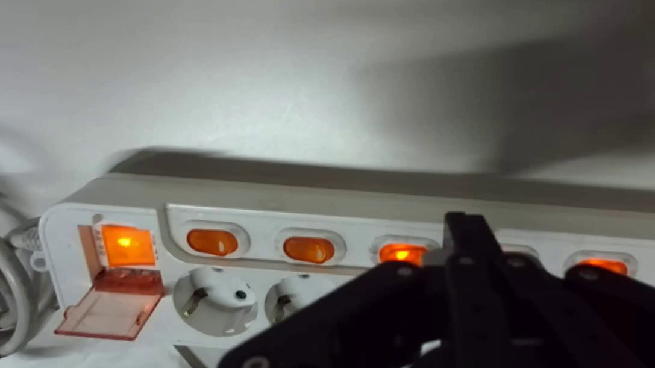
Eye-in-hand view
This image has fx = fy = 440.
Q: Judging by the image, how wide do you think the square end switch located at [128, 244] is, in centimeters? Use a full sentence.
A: The real width of the square end switch located at [128, 244] is roughly 2.3 cm.
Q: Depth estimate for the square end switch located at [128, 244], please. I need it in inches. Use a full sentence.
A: In this image, the depth of the square end switch located at [128, 244] is roughly 7.7 in.
